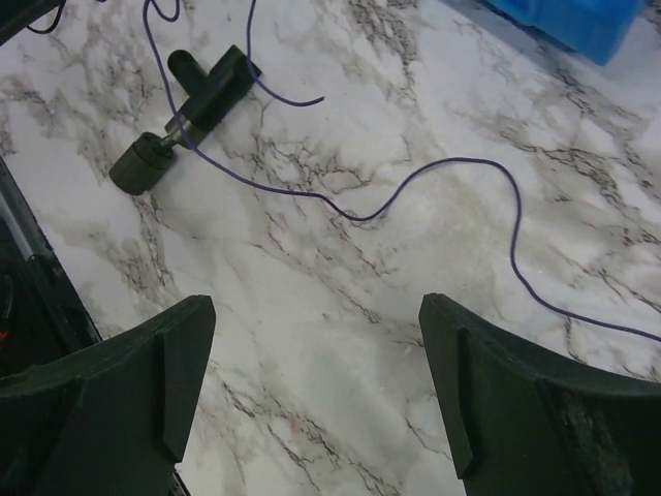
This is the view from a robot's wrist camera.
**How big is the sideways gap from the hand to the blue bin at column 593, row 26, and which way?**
Seen from the wrist camera, the blue bin at column 593, row 26 is offset from the fingertips by 12 cm to the right.

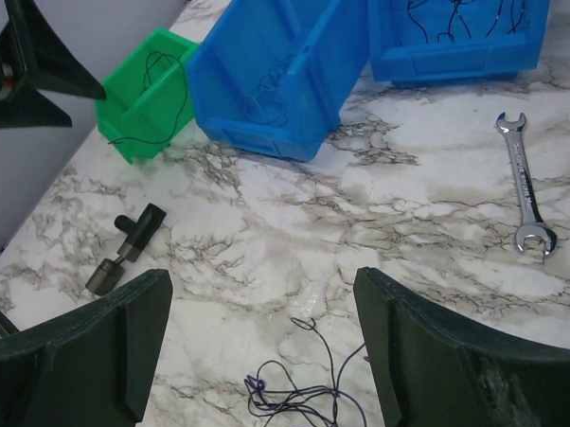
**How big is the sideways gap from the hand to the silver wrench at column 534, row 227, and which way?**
Seen from the wrist camera, the silver wrench at column 534, row 227 is offset from the fingertips by 22 cm to the right.

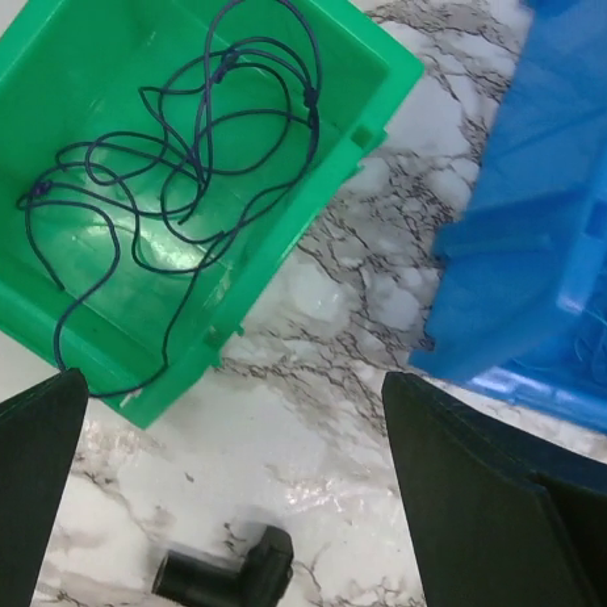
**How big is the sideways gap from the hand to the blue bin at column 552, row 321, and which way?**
Seen from the wrist camera, the blue bin at column 552, row 321 is offset from the fingertips by 10 cm to the right.

